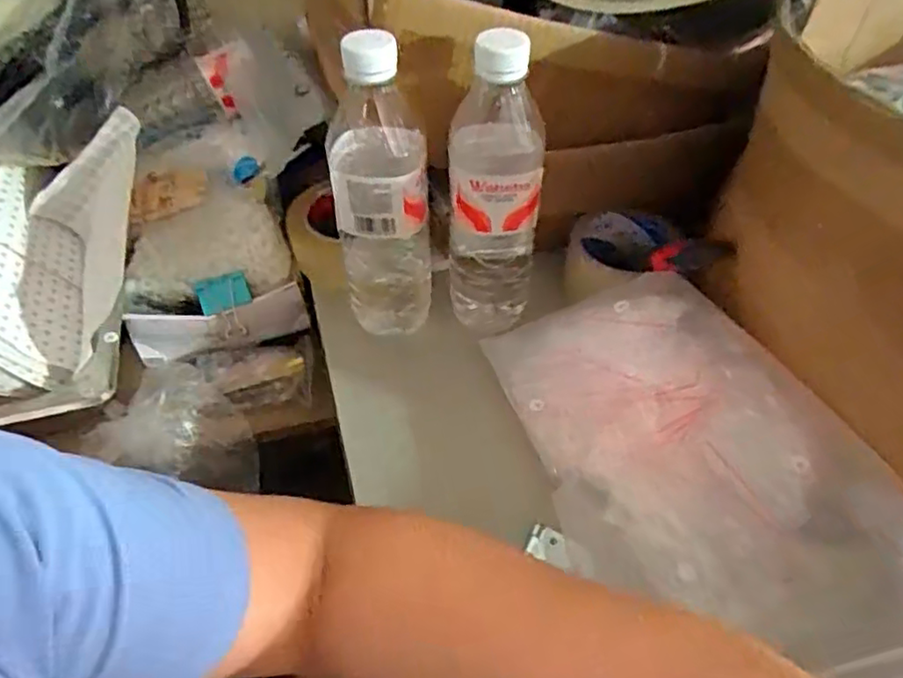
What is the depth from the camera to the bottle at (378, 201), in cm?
46.0
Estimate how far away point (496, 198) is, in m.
0.439
